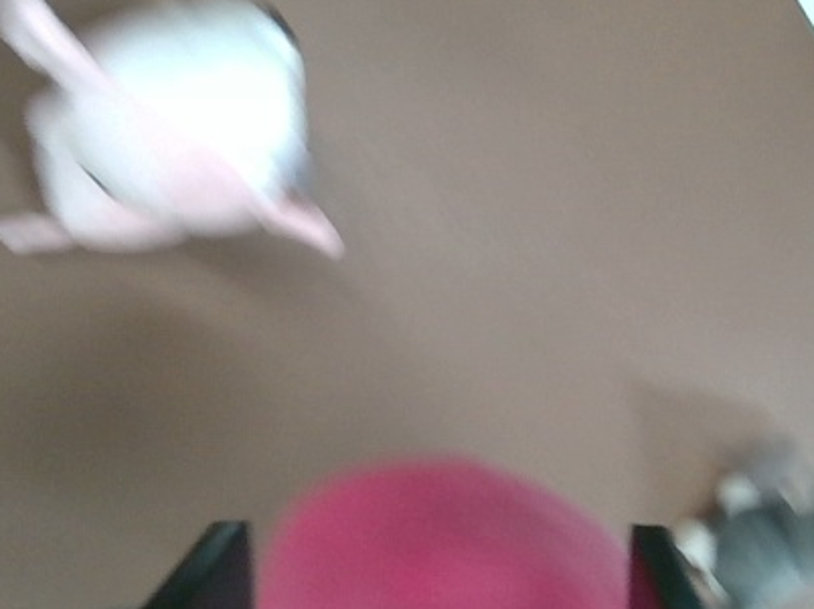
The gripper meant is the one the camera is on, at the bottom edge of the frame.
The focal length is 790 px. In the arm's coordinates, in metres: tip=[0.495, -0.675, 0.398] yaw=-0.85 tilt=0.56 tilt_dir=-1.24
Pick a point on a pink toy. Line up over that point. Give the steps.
Pink toy: at (426, 585)
Going straight down, the gripper lands at: (159, 241)
Error right in the picture ≈ 0.013 m
Error up in the picture ≈ -0.030 m
Picture right, in the arm's axes = (cos(yaw), sin(yaw)) = (cos(-0.85), sin(-0.85)) = (0.660, -0.751)
Picture up, in the arm's axes = (-sin(yaw), cos(yaw)) = (0.751, 0.660)
Move = error right × picture right + error up × picture up = 0.013 × (0.660, -0.751) + (-0.030) × (0.751, 0.660) = (-0.014, -0.030) m
New position = tip + move = (0.495, -0.675) + (-0.014, -0.030) = (0.481, -0.705) m
Length of the move = √((-0.014)² + (-0.030)²) = 0.033 m
Already lined up (within 0.02 m)? 0.033 ≥ 0.02, so no
